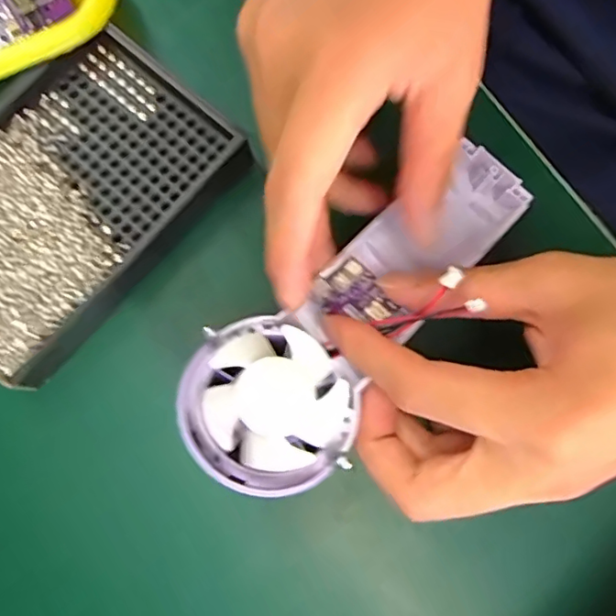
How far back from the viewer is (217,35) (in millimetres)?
285

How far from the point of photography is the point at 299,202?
17.6 cm

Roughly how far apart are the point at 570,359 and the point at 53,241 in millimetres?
199

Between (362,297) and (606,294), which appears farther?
(362,297)

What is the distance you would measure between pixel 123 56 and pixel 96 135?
0.126 feet

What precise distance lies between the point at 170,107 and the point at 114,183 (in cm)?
4.2

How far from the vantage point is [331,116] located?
168mm

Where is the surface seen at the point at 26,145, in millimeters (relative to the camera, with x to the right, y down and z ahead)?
(-120, -69, 242)

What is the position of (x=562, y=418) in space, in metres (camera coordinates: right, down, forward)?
(0.072, 0.031, 0.161)

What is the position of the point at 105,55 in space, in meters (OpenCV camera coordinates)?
(-0.090, -0.112, 0.252)

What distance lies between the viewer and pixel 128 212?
0.241m

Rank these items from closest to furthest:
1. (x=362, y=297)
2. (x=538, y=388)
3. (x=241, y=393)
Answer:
(x=538, y=388) < (x=241, y=393) < (x=362, y=297)

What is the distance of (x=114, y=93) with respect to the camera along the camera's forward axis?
24.9cm

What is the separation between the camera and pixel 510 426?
0.169 m

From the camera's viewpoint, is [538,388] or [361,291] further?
[361,291]

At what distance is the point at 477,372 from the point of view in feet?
0.589

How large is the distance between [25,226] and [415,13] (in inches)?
6.70

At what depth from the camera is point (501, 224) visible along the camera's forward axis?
0.242 metres

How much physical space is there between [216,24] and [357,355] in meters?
0.193

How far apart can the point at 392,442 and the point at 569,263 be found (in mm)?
88

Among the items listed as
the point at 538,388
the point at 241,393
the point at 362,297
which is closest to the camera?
the point at 538,388

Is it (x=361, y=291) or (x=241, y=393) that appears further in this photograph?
(x=361, y=291)

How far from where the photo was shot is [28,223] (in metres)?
0.233
